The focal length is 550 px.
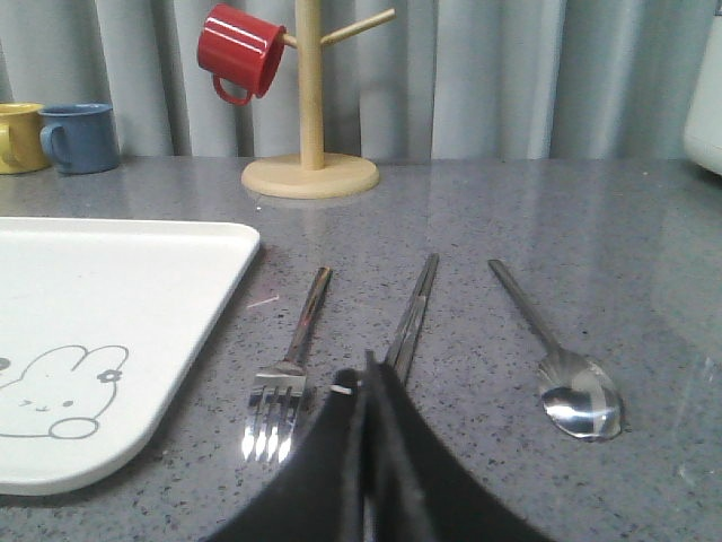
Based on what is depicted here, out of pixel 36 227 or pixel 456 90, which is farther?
pixel 456 90

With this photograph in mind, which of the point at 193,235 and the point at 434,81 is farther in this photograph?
the point at 434,81

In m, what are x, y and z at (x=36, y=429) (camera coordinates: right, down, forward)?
(-0.138, 0.074, 0.241)

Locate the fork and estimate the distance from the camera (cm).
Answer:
(288,373), 26.2 cm

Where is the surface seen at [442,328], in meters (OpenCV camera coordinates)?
(0.049, 0.040, 0.321)

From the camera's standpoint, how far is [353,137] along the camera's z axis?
2.284 feet

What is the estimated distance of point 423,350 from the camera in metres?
0.300

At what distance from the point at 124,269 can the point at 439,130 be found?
421mm

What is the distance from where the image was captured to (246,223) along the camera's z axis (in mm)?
487

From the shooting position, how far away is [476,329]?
12.58 inches

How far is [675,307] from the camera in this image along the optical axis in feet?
1.127

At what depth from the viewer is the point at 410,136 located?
69.4 centimetres

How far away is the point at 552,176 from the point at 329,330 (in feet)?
1.338

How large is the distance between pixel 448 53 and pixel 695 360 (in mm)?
452

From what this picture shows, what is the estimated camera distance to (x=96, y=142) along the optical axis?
62.4 cm

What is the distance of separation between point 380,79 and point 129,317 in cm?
43.6

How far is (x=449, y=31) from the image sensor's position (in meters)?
0.624

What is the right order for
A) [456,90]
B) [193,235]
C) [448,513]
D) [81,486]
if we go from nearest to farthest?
[448,513] → [81,486] → [193,235] → [456,90]
